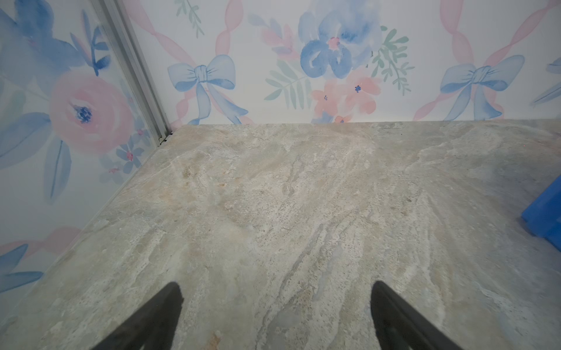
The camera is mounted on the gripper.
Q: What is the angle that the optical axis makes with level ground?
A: around 39 deg
